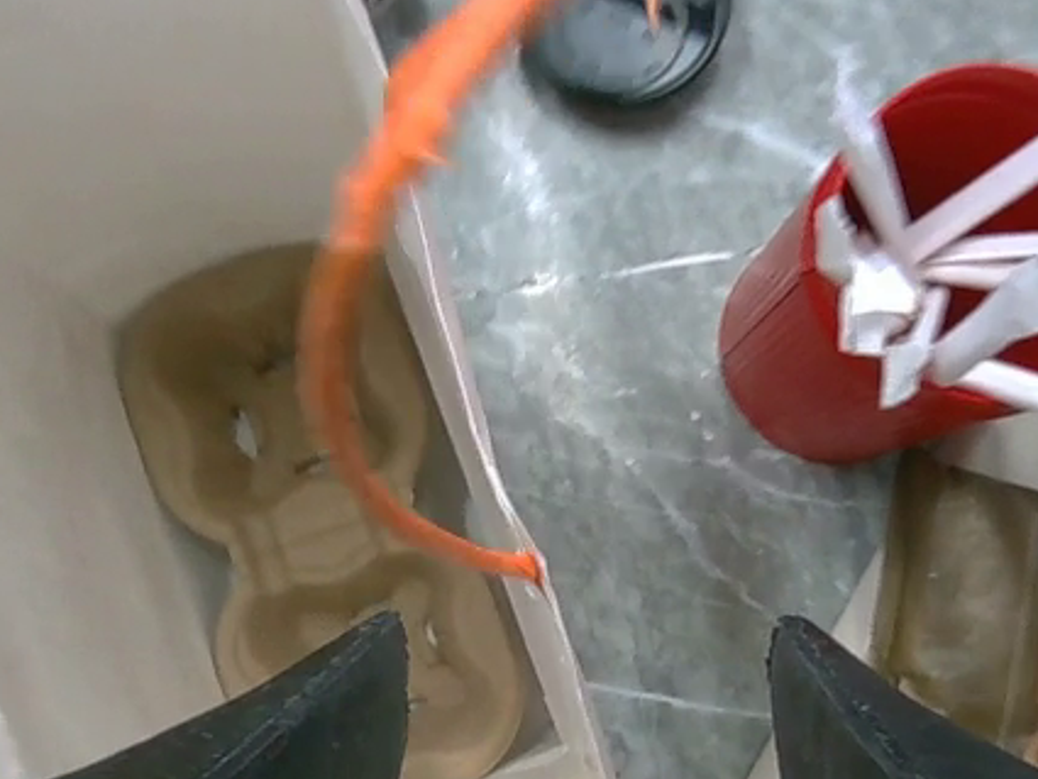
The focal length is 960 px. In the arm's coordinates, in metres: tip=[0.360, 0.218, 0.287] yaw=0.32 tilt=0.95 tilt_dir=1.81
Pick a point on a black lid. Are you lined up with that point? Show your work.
Black lid: at (594, 50)
Where the gripper would land, going straight down: (541, 610)
Offset right in the image ≈ 0.020 m
Offset up in the image ≈ 0.246 m
Image right, in the arm's axes = (cos(yaw), sin(yaw)) = (cos(0.32), sin(0.32)) = (0.949, 0.315)
Image up, in the arm's axes = (-sin(yaw), cos(yaw)) = (-0.315, 0.949)
Move = offset right * image right + offset up * image up = 0.020 * (0.949, 0.315) + 0.246 * (-0.315, 0.949) = (-0.059, 0.240) m
New position = tip + move = (0.360, 0.218) + (-0.059, 0.240) = (0.301, 0.458) m
Distance to move = sqrt((-0.059)^2 + 0.240^2) = 0.247 m
Lined up (within 0.02 m)? 0.247 >= 0.02, so no
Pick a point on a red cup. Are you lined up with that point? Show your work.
Red cup: at (812, 394)
Where the gripper would land, going straight down: (541, 610)
Offset right in the image ≈ 0.093 m
Offset up in the image ≈ 0.079 m
Image right, in the arm's axes = (cos(yaw), sin(yaw)) = (cos(0.32), sin(0.32)) = (0.949, 0.315)
Image up, in the arm's axes = (-sin(yaw), cos(yaw)) = (-0.315, 0.949)
Move = offset right * image right + offset up * image up = 0.093 * (0.949, 0.315) + 0.079 * (-0.315, 0.949) = (0.063, 0.104) m
New position = tip + move = (0.360, 0.218) + (0.063, 0.104) = (0.423, 0.322) m
Distance to move = sqrt(0.063^2 + 0.104^2) = 0.122 m
Lined up (within 0.02 m)? 0.122 >= 0.02, so no
